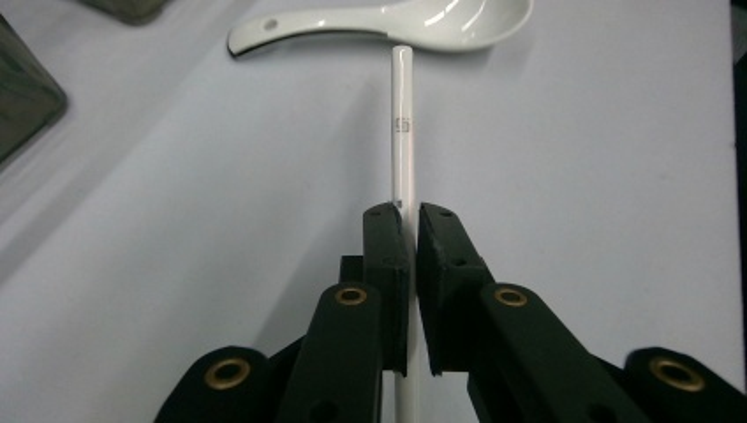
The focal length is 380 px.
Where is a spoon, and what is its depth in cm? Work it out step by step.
Pixel: (443, 25)
Endpoints: (233, 29), (522, 25)
Size in the image = sqrt((522 - 233)^2 + (29 - 25)^2) = 289 px
Physical size ≈ 12.6 cm
Depth = focal length * physical size / size in the image = 380 * 12.6 / 289 = 16.6 cm
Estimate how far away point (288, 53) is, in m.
0.170
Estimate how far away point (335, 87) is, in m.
0.165
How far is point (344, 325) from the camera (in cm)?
6.1
